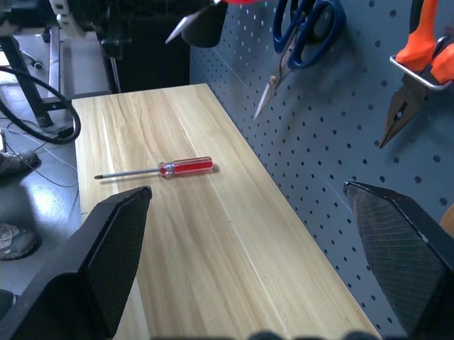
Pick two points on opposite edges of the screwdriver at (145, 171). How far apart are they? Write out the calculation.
Real size ≈ 18.4 cm
Endpoints: (94, 178), (212, 163)
Size in pixels = √((212 - 94)² + (178 - 163)²) = 119 px
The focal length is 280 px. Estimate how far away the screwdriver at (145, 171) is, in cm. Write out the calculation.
Depth = focal length × real size / size in pixels = 280 × 18.4 / 119 = 43.3 cm
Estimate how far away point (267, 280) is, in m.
0.343
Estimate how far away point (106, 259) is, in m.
0.067
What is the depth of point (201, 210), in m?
0.411
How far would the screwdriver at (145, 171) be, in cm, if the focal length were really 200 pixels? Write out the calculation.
Depth = focal length × real size / size in pixels = 200 × 18.4 / 119 = 30.9 cm
